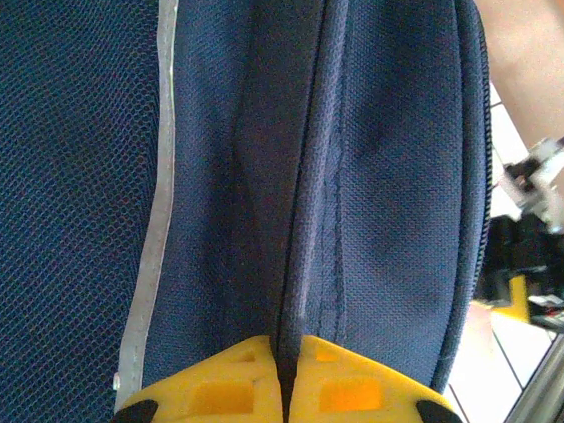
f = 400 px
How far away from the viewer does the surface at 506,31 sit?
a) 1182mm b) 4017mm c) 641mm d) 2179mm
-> c) 641mm
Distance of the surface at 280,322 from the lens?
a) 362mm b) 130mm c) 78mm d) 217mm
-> c) 78mm
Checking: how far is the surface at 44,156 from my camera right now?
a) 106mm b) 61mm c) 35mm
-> a) 106mm
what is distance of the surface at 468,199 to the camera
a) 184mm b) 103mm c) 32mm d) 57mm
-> b) 103mm
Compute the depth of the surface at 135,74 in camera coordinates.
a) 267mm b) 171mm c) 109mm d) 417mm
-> c) 109mm
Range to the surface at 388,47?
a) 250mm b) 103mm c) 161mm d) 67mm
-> b) 103mm
